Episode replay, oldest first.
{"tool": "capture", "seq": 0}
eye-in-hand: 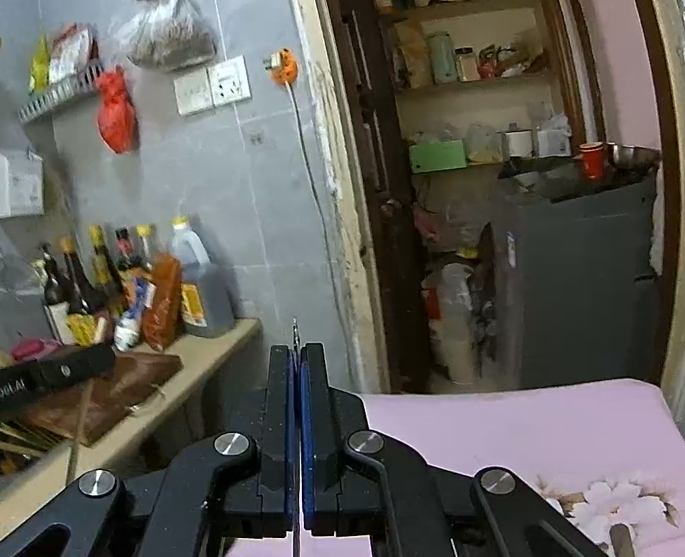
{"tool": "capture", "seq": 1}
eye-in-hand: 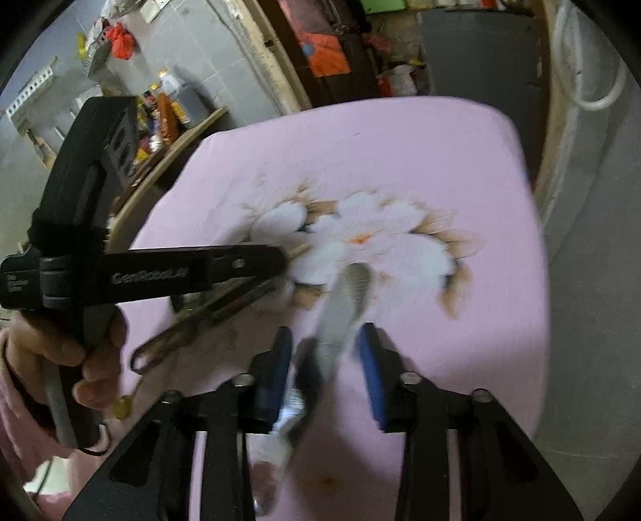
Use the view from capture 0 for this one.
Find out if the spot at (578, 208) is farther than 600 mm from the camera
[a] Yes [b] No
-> [a]
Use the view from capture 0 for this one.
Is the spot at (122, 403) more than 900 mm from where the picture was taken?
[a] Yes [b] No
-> [b]
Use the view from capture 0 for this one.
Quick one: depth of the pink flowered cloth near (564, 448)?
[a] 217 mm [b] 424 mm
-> [b]
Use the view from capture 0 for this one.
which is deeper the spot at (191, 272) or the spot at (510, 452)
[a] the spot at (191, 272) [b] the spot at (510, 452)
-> [a]
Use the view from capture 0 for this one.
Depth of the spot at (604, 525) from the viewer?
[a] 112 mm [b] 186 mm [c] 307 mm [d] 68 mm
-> [c]
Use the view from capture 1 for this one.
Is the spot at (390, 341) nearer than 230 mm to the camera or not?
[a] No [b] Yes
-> [b]
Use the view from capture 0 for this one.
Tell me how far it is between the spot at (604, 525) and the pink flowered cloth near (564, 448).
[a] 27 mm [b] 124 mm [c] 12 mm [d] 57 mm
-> [b]
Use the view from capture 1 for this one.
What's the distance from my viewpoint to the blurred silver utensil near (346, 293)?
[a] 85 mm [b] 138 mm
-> [b]
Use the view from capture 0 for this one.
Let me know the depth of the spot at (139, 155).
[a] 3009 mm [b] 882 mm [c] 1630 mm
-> [b]
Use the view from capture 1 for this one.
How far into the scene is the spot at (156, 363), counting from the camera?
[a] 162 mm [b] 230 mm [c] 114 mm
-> [a]
